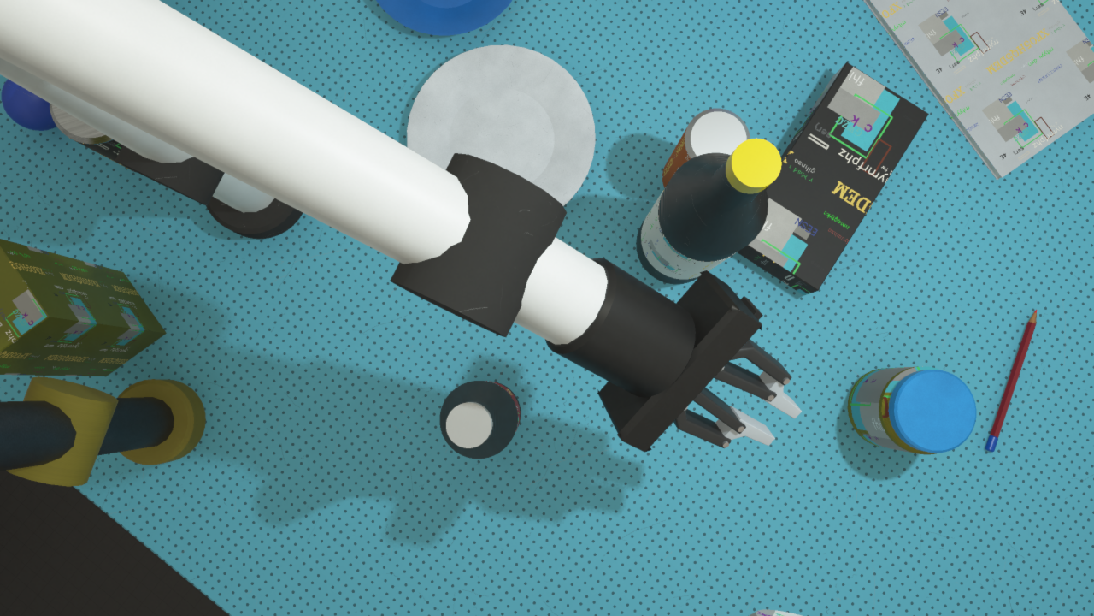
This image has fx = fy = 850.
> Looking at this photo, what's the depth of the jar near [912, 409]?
27.3 in.
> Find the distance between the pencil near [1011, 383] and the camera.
31.3 in.
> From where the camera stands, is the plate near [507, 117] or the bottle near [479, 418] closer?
The bottle.
